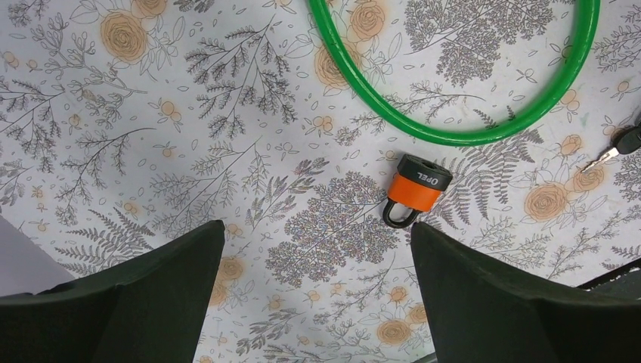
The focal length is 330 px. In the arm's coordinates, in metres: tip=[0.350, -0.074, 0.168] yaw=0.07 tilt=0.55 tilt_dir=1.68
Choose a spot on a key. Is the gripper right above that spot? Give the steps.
Key: at (626, 144)
Where the gripper would land: (323, 149)
Gap right in the picture ≈ 0.262 m
Gap up in the picture ≈ 0.012 m
Picture right, in the arm's axes = (cos(yaw), sin(yaw)) = (cos(0.07), sin(0.07)) = (0.998, 0.070)
Picture up, in the arm's axes = (-sin(yaw), cos(yaw)) = (-0.070, 0.998)
Move = gap right × picture right + gap up × picture up = 0.262 × (0.998, 0.070) + 0.012 × (-0.070, 0.998) = (0.261, 0.030) m
New position = tip + move = (0.350, -0.074) + (0.261, 0.030) = (0.611, -0.044) m
Length of the move = √(0.261² + 0.030²) = 0.263 m
Lined up (within 0.02 m)? 0.263 ≥ 0.02, so no
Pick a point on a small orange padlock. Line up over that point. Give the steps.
Small orange padlock: at (421, 179)
Where the gripper would land: (323, 149)
Gap right in the picture ≈ 0.085 m
Gap up in the picture ≈ -0.019 m
Picture right, in the arm's axes = (cos(yaw), sin(yaw)) = (cos(0.07), sin(0.07)) = (0.998, 0.070)
Picture up, in the arm's axes = (-sin(yaw), cos(yaw)) = (-0.070, 0.998)
Move = gap right × picture right + gap up × picture up = 0.085 × (0.998, 0.070) + (-0.019) × (-0.070, 0.998) = (0.086, -0.013) m
New position = tip + move = (0.350, -0.074) + (0.086, -0.013) = (0.436, -0.087) m
Length of the move = √(0.086² + (-0.013)²) = 0.087 m
Lined up before moving (within 0.02 m)? 0.087 ≥ 0.02, so no
